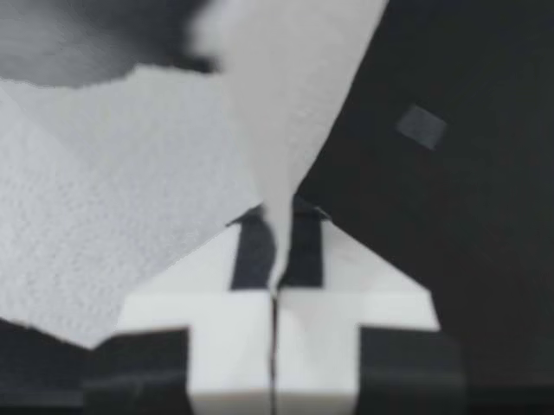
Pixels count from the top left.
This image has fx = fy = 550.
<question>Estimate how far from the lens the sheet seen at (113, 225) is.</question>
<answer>8.9 inches</answer>
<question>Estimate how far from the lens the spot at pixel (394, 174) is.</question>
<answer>10.1 inches</answer>
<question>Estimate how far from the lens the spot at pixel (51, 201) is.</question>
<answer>8.9 inches</answer>
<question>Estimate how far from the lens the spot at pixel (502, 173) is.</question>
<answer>10.5 inches</answer>
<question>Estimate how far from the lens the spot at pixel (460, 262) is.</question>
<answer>9.6 inches</answer>
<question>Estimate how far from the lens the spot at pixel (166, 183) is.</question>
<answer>9.3 inches</answer>
